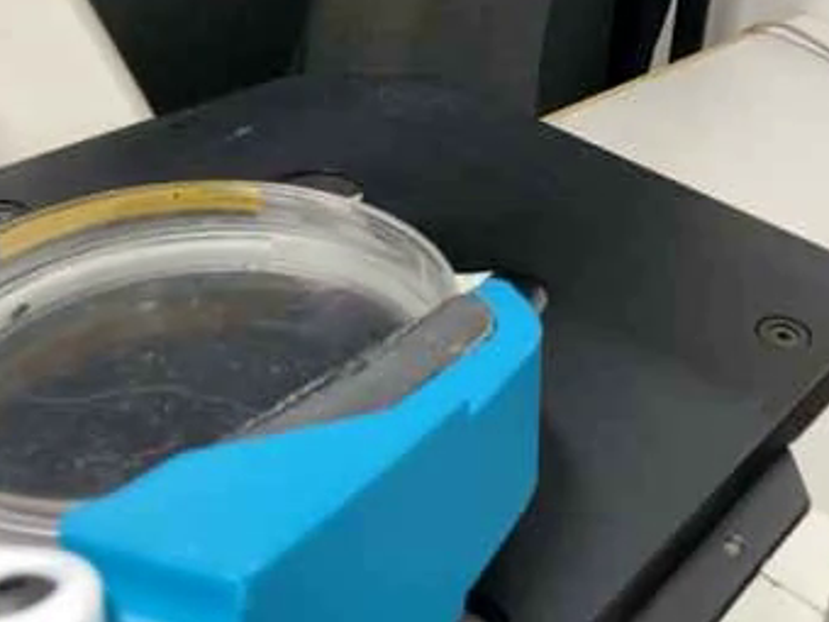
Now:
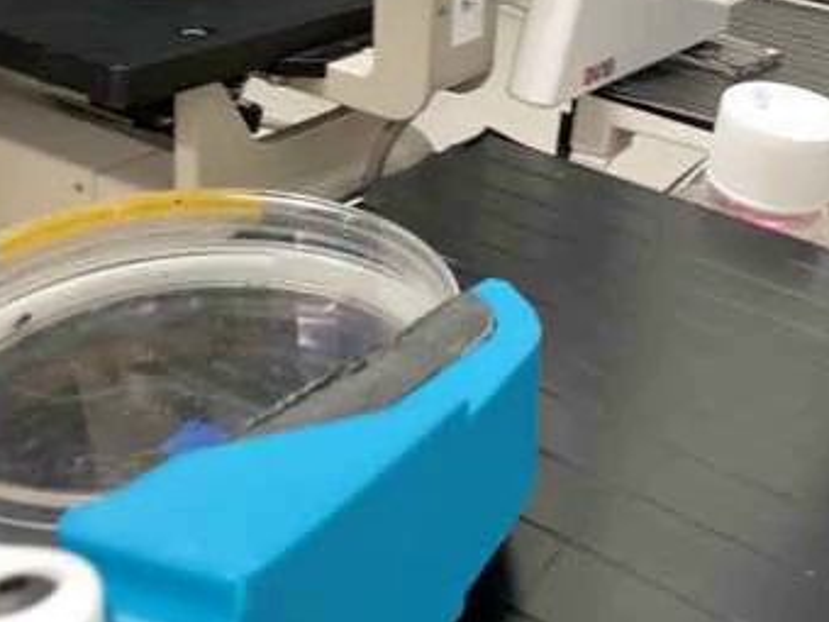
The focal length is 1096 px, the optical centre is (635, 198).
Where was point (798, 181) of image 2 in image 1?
out of view
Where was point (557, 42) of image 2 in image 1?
out of view
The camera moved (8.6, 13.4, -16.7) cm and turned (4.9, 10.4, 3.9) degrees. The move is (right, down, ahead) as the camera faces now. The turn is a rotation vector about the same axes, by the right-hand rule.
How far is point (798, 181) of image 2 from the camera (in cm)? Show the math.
Match in image 1: out of view, so can't triangulate
Estimated depth ~ 31.3 cm
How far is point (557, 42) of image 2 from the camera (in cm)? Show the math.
Match in image 1: out of view, so can't triangulate
Estimated depth ~ 35.0 cm
